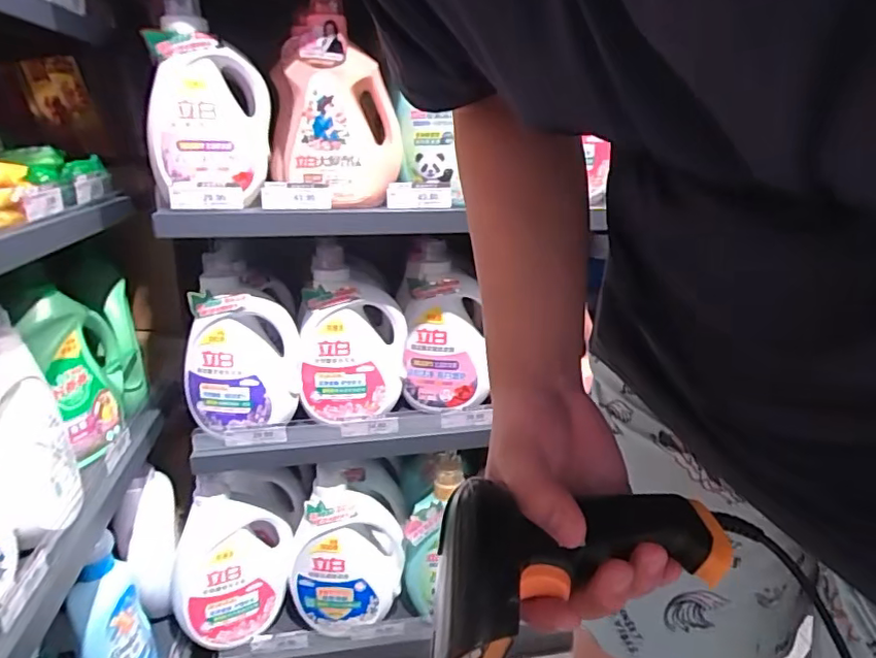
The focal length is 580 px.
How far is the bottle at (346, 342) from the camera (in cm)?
101.6
